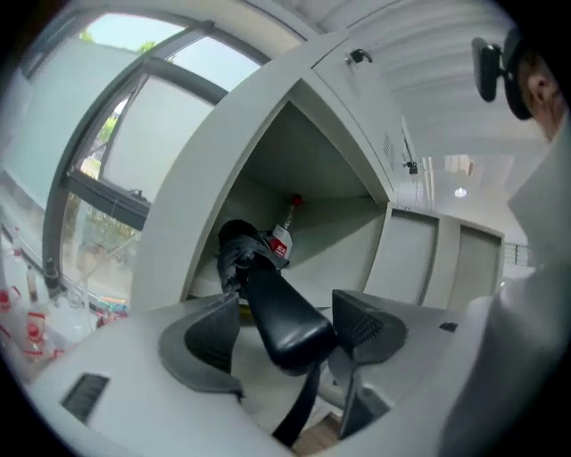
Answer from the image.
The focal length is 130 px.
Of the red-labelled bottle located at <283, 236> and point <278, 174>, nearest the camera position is point <278, 174>.
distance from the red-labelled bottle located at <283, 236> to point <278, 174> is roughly 17.5 cm
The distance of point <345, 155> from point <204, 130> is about 16.7 cm.
